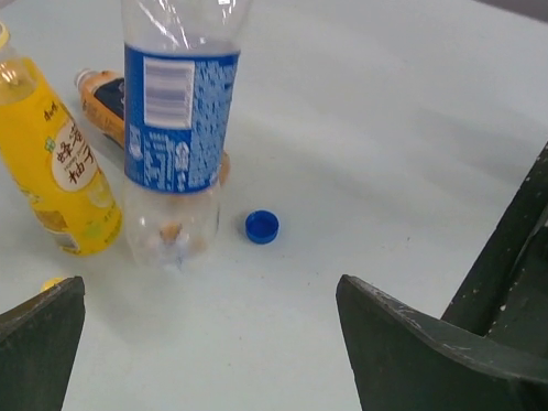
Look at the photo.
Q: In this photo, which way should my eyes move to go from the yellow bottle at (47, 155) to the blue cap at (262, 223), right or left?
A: right
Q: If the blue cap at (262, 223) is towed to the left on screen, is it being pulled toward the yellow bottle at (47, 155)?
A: yes
